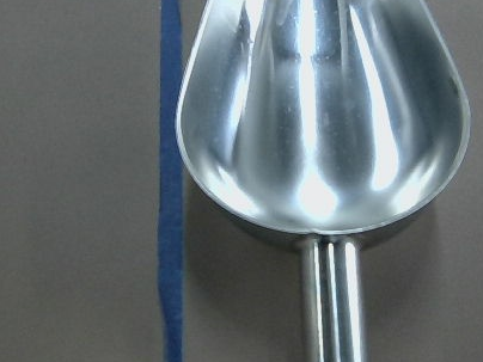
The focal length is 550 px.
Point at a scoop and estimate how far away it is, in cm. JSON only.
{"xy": [323, 110], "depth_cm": 22.2}
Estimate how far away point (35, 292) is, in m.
0.214
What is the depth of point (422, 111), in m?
0.207
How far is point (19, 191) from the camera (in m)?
0.229
